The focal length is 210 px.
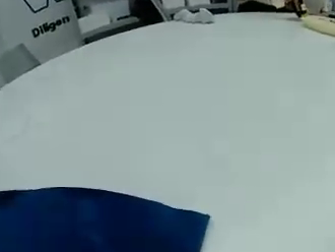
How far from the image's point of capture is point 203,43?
1.554 feet

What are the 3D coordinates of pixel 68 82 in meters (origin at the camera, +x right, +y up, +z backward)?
(-0.221, 0.107, -0.441)

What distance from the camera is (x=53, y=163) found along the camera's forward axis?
0.215 m

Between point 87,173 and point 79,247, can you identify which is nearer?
point 79,247

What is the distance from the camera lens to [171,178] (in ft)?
0.551

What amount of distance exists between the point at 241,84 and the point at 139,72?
18.2 cm

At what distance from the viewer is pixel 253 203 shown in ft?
0.443

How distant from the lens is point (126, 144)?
21.4cm

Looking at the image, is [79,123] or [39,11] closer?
[79,123]

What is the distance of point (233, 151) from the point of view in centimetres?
17.9

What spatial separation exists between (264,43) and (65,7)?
2.329 meters

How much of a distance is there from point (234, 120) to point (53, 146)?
0.217 meters

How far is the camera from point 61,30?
2048mm

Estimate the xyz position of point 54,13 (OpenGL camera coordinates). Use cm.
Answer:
(-124.8, 132.0, -192.5)

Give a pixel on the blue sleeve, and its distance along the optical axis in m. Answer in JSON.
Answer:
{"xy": [71, 241], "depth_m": 0.131}

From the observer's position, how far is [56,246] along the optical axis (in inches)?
5.07

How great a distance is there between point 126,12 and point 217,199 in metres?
2.261

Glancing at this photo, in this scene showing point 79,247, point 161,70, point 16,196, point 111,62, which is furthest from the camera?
point 111,62
